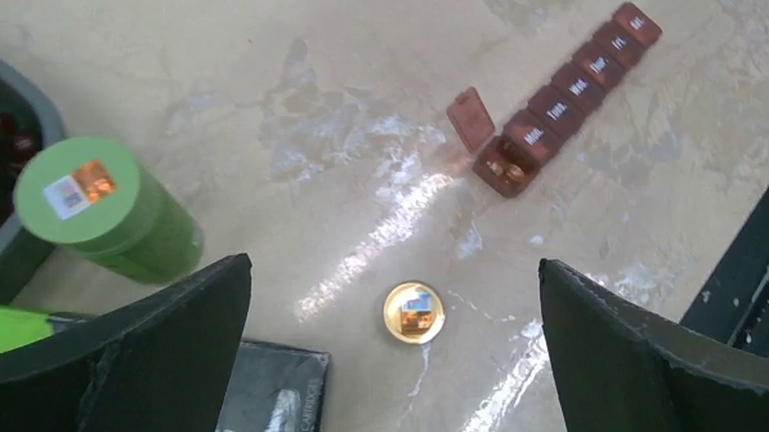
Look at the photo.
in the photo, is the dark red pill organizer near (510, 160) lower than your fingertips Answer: no
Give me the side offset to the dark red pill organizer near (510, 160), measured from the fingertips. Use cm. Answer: right 7.3 cm
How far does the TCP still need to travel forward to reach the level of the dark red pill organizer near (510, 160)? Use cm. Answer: 16.8 cm
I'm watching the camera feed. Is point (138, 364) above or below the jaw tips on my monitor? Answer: below
